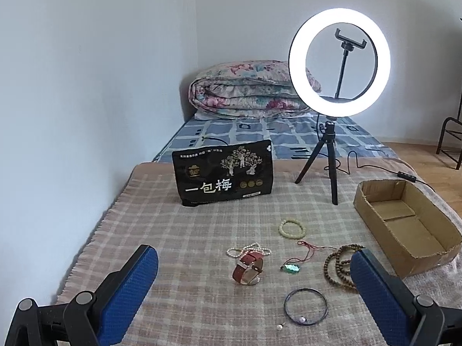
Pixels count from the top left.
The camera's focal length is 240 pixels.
Between the black printed snack bag and the tiny loose pearl-like bead, the one closer to the camera is the tiny loose pearl-like bead.
Between the black tripod and the red-strapped wristwatch, the one closer to the camera is the red-strapped wristwatch.
The width of the black printed snack bag is 0.138m.
